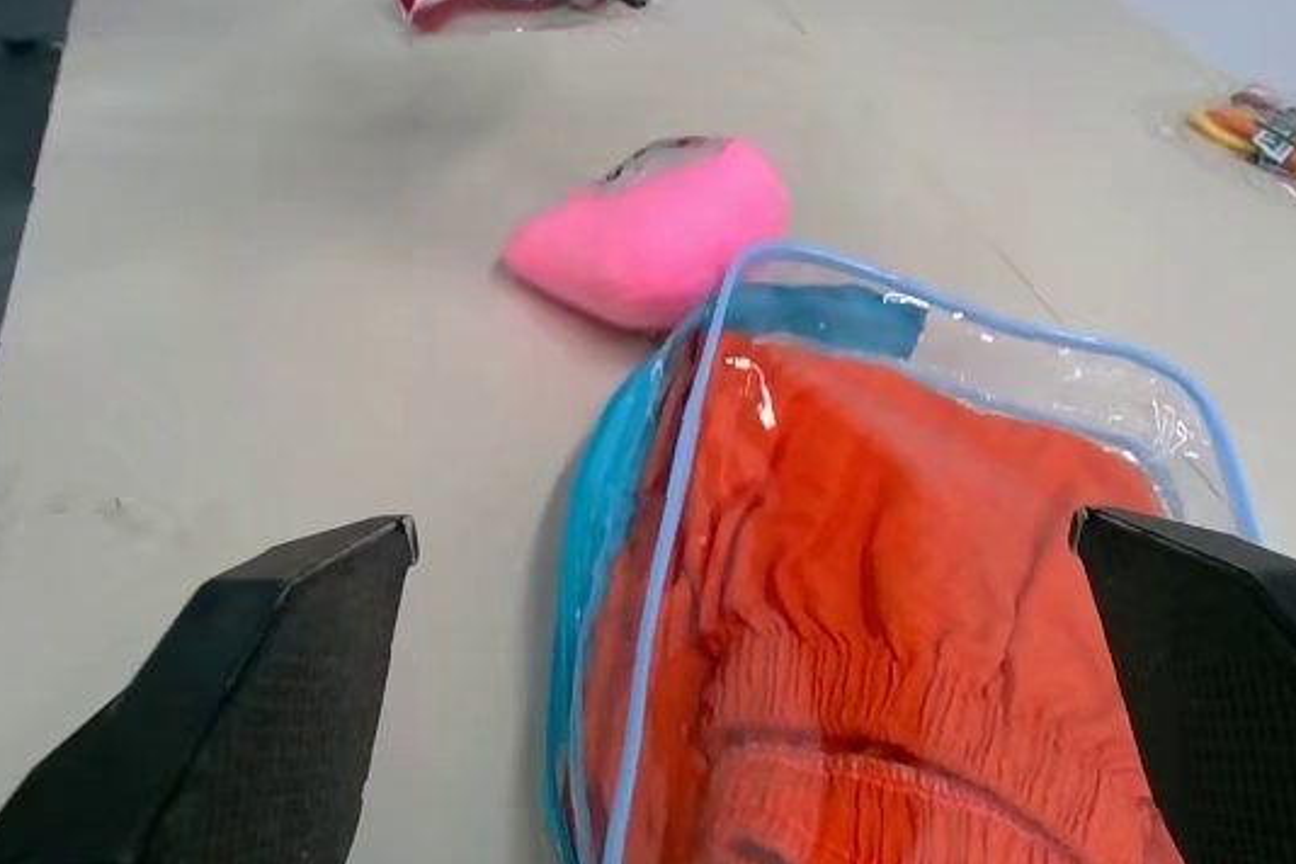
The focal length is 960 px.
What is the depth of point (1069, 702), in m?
0.226
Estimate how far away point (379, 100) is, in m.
0.400
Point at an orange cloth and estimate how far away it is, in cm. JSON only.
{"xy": [899, 823], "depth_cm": 19.0}
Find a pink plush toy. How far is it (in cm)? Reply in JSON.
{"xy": [639, 241], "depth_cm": 30.2}
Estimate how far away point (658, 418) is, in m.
0.261
